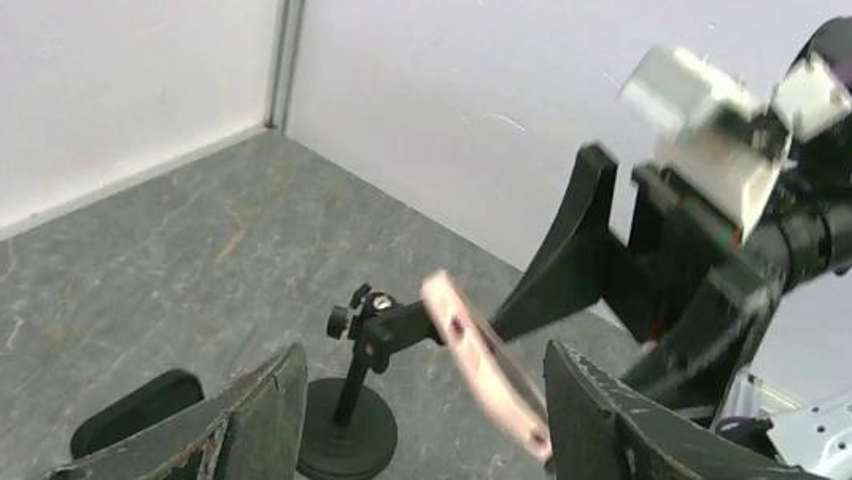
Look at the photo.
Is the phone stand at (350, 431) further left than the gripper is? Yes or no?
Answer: yes
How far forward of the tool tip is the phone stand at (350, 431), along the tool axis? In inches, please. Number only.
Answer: 6.9
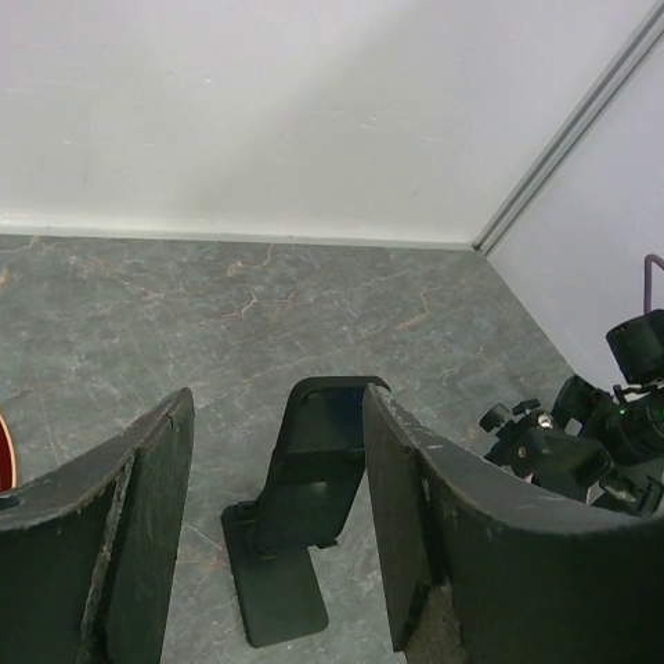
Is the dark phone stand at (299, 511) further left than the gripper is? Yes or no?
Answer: no
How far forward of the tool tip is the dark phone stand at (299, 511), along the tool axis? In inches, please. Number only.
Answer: 2.8
